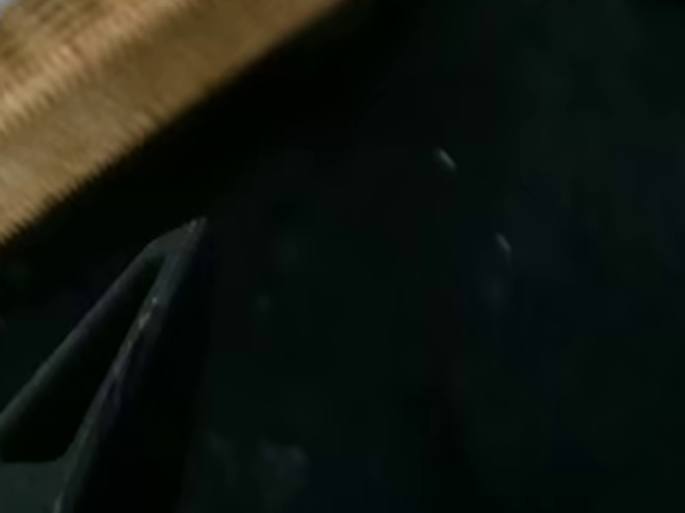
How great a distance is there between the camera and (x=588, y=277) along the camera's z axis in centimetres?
24.9

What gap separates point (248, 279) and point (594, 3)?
167mm

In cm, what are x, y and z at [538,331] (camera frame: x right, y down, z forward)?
(7.0, 2.7, 24.5)

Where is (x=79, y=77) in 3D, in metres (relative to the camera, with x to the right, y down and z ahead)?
(-0.067, -0.046, 0.187)

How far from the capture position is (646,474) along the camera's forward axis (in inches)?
9.48

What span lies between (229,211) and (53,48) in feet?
0.255

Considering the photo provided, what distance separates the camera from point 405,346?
0.242 m

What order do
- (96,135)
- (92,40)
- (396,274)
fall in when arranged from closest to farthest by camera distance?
(92,40) → (96,135) → (396,274)

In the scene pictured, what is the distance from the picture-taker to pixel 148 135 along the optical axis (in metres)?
0.246

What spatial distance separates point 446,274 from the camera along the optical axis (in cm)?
24.6

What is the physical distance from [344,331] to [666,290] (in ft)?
0.393

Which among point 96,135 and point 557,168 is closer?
point 96,135

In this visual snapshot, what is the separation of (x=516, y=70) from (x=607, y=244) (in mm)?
73

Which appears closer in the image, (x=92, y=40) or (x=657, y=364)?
(x=92, y=40)

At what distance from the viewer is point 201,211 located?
243mm

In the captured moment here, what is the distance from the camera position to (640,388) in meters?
0.245

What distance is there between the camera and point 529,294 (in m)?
0.247

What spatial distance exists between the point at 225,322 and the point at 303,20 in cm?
11.0

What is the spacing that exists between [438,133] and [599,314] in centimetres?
8.8

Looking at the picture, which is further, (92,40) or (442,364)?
(442,364)

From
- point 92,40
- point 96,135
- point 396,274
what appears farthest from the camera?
point 396,274

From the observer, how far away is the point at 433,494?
23.6 cm

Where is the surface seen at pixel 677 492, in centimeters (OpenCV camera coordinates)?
(12.0, 8.5, 24.1)
